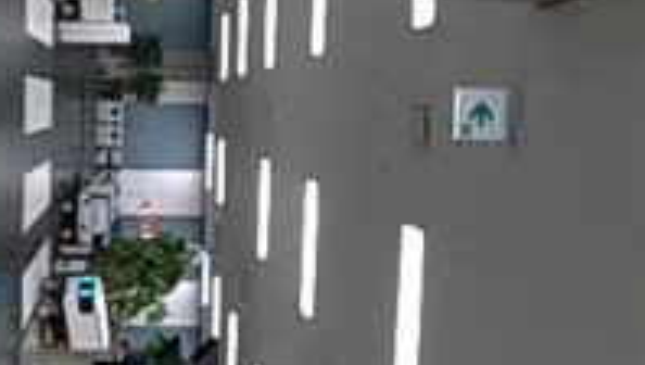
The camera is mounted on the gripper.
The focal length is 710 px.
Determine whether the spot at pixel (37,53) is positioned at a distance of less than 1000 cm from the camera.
Yes

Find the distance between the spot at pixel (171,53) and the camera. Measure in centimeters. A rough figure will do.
Its depth is about 1182 cm.

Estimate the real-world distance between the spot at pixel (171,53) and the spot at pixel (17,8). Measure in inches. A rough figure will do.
Roughly 246 in in a straight line.

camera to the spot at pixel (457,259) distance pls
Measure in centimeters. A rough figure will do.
It's about 382 cm away.

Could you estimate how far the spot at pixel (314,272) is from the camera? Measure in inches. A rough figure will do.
Estimated at 259 in.

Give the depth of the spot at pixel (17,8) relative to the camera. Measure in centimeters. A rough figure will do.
Somewhere near 561 cm.

